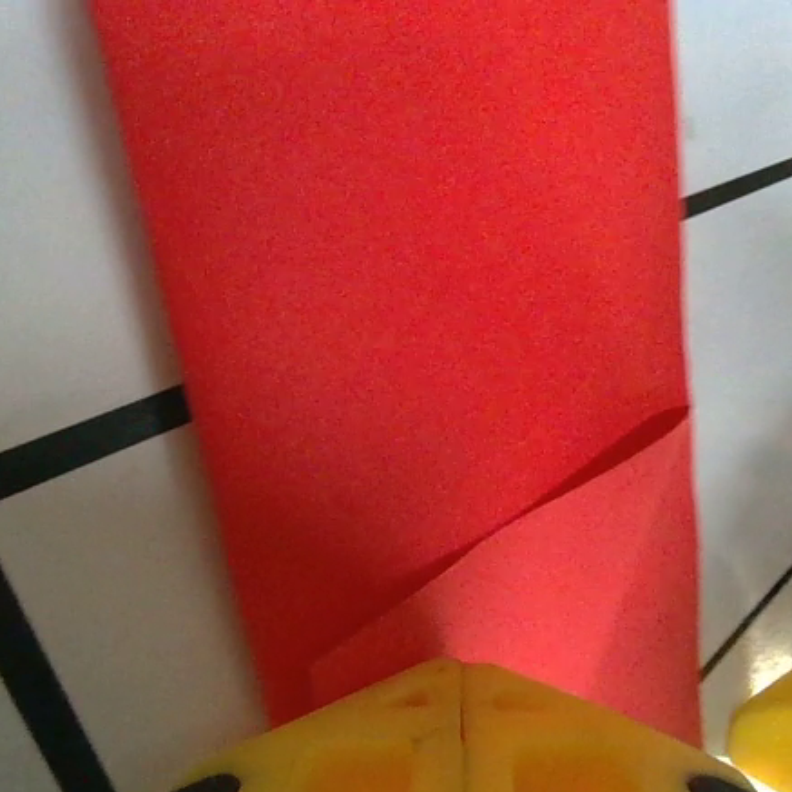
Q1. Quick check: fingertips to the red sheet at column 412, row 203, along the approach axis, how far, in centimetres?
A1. Close to 2.2cm.

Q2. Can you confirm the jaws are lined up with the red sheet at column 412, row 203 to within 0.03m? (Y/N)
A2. N

